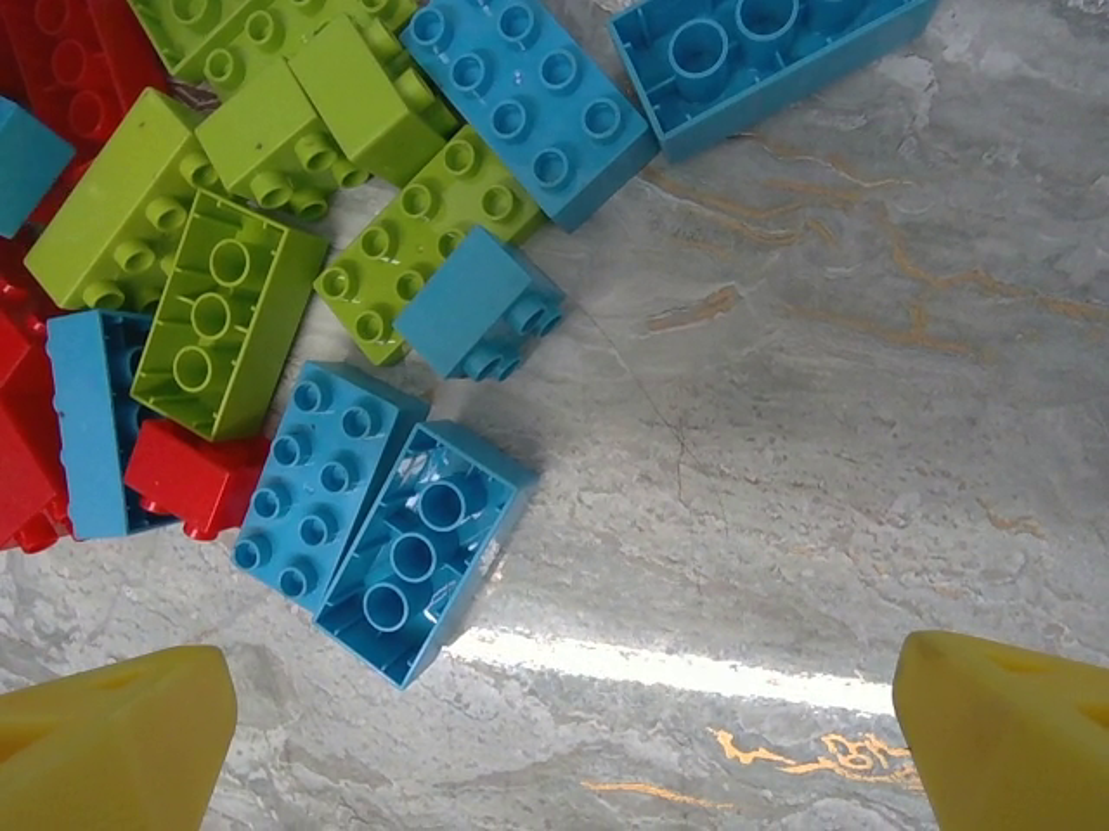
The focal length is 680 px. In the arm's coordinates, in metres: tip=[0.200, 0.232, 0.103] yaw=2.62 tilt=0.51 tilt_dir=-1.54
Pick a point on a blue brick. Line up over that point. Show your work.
Blue brick: pixel (503, 59)
Where the gripper would land: (659, 544)
Error right in the image ≈ -0.033 m
Error up in the image ≈ 0.123 m
Image right, in the arm's axes = (cos(yaw), sin(yaw)) = (cos(2.62), sin(2.62)) = (-0.867, 0.498)
Image up, in the arm's axes = (-sin(yaw), cos(yaw)) = (-0.498, -0.867)
Move = error right × image right + error up × image up = -0.033 × (-0.867, 0.498) + 0.123 × (-0.498, -0.867) = (-0.033, -0.123) m
Goal = tip + move = (0.200, 0.232) + (-0.033, -0.123) = (0.167, 0.109) m
Distance to move = √((-0.033)² + (-0.123)²) = 0.127 m
Lined up before the move (within 0.02 m)? 0.127 ≥ 0.02, so no
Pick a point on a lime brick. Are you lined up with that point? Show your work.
Lime brick: pixel (239, 281)
Where the gripper would land: (659, 544)
Error right in the image ≈ -0.108 m
Error up in the image ≈ 0.073 m
Image right, in the arm's axes = (cos(yaw), sin(yaw)) = (cos(2.62), sin(2.62)) = (-0.867, 0.498)
Image up, in the arm's axes = (-sin(yaw), cos(yaw)) = (-0.498, -0.867)
Move = error right × image right + error up × image up = -0.108 × (-0.867, 0.498) + 0.073 × (-0.498, -0.867) = (0.057, -0.117) m
Goal = tip + move = (0.200, 0.232) + (0.057, -0.117) = (0.257, 0.115) m
Distance to move = √(0.057² + (-0.117)²) = 0.130 m
Lined up (within 0.02 m)? 0.130 ≥ 0.02, so no
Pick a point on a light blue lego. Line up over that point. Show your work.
Light blue lego: pixel (343, 428)
Where the gripper would land: (659, 544)
Error right in the image ≈ -0.078 m
Error up in the image ≈ 0.033 m
Image right, in the arm's axes = (cos(yaw), sin(yaw)) = (cos(2.62), sin(2.62)) = (-0.867, 0.498)
Image up, in the arm's axes = (-sin(yaw), cos(yaw)) = (-0.498, -0.867)
Move = error right × image right + error up × image up = -0.078 × (-0.867, 0.498) + 0.033 × (-0.498, -0.867) = (0.051, -0.067) m
Goal = tip + move = (0.200, 0.232) + (0.051, -0.067) = (0.251, 0.165) m
Distance to move = √(0.051² + (-0.067)²) = 0.084 m
Lined up before the move (within 0.02 m)? 0.084 ≥ 0.02, so no
